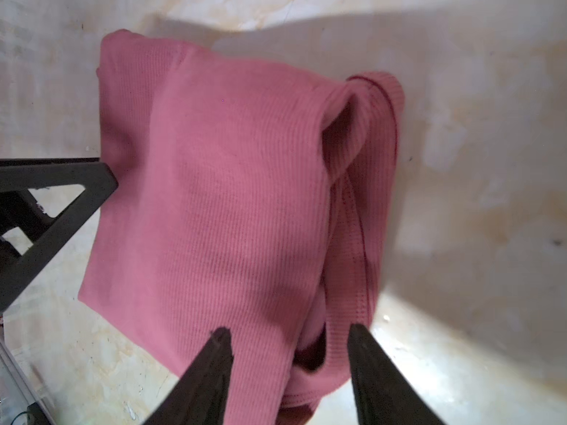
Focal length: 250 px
1. Checking: how far is the surface at (x=228, y=176) from my camera right now (mm)?
It's about 105 millimeters away.
2. Checking: how far is the surface at (x=419, y=201) from my camera right now (mm)?
It's about 102 millimeters away.
3. Checking: how far is the surface at (x=255, y=161) from my camera right now (mm)?
It's about 96 millimeters away.
